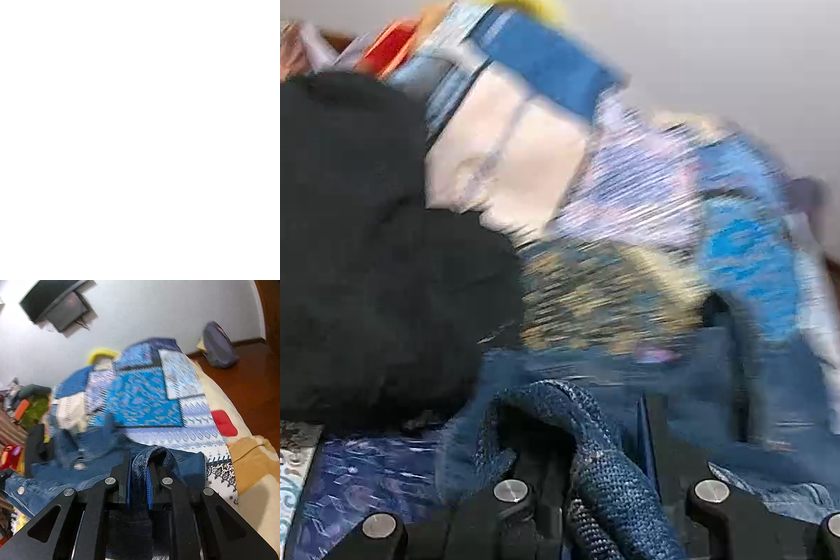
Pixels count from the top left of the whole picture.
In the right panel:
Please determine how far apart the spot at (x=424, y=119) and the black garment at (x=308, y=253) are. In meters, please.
0.156
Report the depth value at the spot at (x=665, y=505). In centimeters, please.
7.3
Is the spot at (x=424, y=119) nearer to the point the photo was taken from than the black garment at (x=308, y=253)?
No.
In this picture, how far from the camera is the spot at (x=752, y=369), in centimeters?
26.9
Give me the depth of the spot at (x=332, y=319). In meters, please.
0.199
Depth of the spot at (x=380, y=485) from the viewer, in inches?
9.0
